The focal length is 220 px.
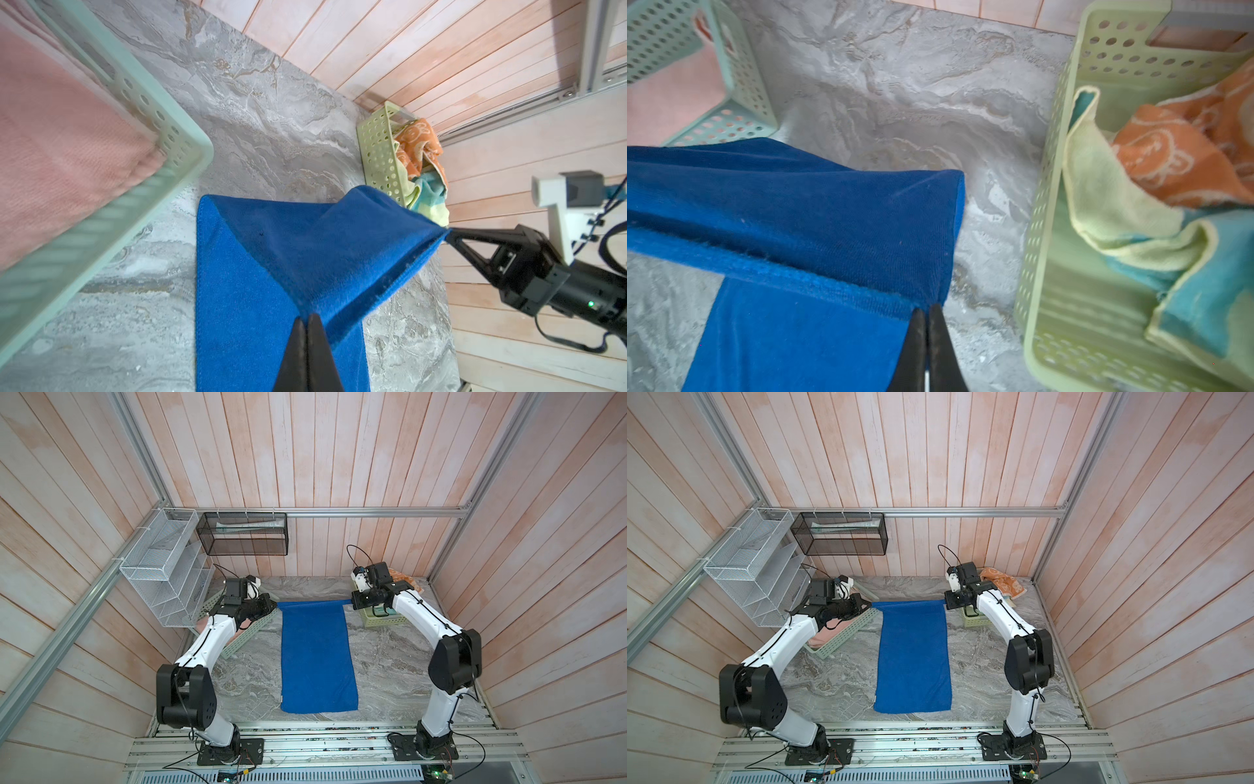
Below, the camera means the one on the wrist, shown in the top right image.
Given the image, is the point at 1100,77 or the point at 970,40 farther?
the point at 970,40

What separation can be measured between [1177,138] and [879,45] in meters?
0.354

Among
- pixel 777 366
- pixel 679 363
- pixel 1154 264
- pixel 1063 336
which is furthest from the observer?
pixel 679 363

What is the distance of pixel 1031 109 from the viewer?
10.59 inches

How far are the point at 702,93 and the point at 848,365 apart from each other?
0.439 metres

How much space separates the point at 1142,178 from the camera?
188mm

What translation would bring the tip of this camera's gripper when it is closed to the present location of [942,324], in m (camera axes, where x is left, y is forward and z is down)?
(-0.007, -0.016, -0.006)

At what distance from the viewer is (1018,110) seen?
0.891ft

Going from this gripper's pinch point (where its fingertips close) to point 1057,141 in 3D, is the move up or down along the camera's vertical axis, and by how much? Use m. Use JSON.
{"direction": "up", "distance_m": 0.089}

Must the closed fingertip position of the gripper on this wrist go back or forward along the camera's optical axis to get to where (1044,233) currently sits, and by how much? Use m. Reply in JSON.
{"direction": "forward", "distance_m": 0.072}

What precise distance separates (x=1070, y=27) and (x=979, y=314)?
0.347m

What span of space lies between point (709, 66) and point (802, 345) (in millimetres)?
433

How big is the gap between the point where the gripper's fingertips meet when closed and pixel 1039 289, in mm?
107

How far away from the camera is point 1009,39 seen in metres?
0.291

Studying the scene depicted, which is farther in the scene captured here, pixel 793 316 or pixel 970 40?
pixel 970 40

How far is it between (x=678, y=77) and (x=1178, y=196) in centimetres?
67.7

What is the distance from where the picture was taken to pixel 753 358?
251 mm

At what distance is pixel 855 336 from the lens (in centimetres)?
24.3

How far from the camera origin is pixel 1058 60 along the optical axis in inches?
10.77

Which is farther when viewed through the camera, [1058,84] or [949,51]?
[949,51]

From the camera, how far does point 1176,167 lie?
0.599ft

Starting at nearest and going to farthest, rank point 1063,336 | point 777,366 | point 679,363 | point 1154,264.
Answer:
point 1154,264
point 1063,336
point 777,366
point 679,363

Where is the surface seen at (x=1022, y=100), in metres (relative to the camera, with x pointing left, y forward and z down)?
(-0.120, 0.273, -0.108)

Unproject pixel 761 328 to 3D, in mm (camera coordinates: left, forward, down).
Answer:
(194, 258, 150)

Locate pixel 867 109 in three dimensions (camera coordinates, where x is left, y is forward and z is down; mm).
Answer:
(83, 312, -111)

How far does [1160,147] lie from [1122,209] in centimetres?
6.4

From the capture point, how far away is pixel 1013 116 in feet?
0.891
